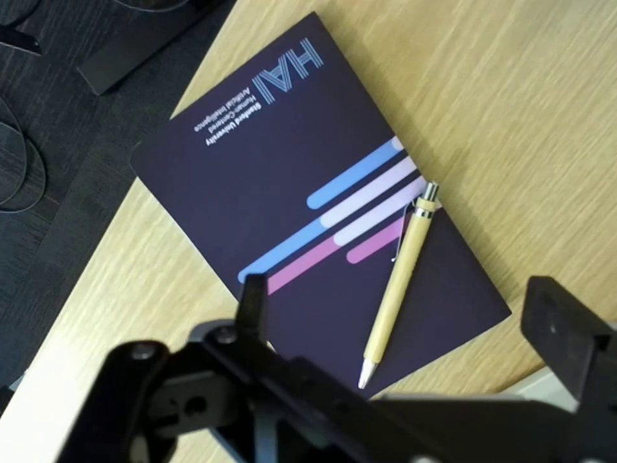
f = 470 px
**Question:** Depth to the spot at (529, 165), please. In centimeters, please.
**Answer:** Depth: 28.0 centimeters.

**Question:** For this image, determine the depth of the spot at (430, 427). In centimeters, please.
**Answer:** The depth is 8.6 centimeters.

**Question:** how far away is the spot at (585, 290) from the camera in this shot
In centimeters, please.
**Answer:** Maybe 29.9 centimeters.

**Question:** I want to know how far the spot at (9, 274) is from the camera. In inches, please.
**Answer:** About 47.1 inches.

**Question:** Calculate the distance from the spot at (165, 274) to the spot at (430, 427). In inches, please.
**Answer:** Just about 9.7 inches.

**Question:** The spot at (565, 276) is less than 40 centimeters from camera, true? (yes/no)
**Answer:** yes

